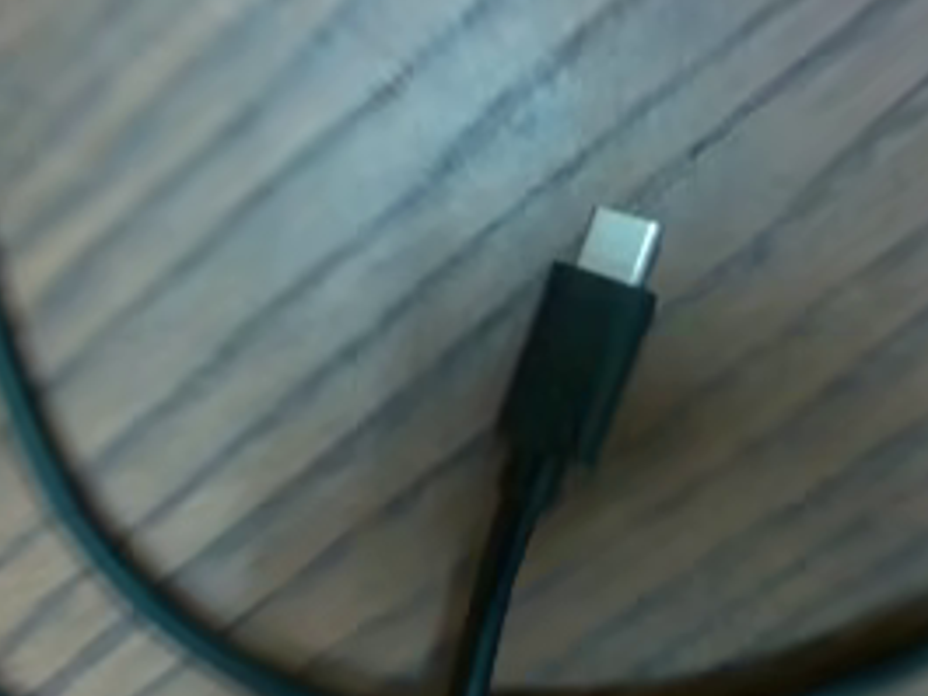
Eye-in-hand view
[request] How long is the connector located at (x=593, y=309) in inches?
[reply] 1 in
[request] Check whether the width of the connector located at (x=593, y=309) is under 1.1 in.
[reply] yes
